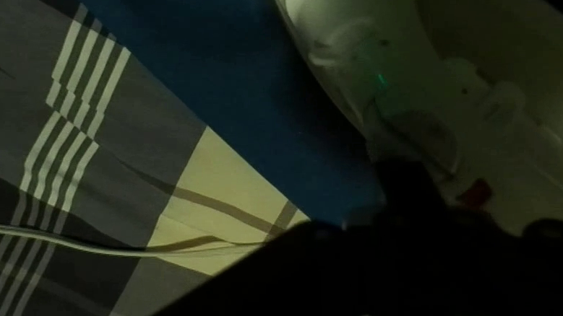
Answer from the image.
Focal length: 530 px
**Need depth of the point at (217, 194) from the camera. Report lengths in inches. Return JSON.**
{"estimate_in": 14.6}

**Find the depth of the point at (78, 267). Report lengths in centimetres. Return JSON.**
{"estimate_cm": 42.6}

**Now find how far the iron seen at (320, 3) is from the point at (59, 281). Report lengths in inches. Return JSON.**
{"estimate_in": 13.5}

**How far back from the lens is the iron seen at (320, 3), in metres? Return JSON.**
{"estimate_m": 0.198}

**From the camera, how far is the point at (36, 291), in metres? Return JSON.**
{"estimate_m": 0.444}

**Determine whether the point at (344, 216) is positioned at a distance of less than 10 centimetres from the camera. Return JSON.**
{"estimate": false}

